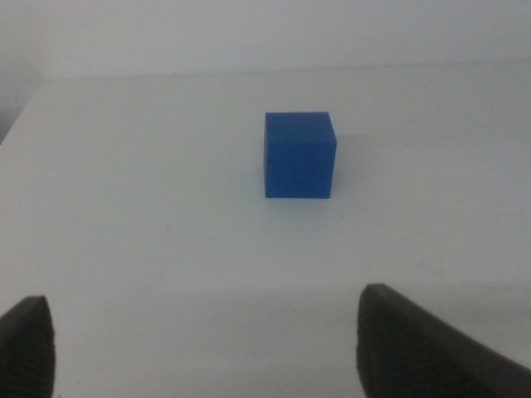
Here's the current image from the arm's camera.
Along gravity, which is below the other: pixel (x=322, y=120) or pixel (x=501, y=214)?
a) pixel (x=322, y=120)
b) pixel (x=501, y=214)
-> b
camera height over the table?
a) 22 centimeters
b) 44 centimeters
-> a
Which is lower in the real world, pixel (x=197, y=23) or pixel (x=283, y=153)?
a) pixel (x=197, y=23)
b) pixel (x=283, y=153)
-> b
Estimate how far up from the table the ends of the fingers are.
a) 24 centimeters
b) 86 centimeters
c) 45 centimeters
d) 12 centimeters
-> d
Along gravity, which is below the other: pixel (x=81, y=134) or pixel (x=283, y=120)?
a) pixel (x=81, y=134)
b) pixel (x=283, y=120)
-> a
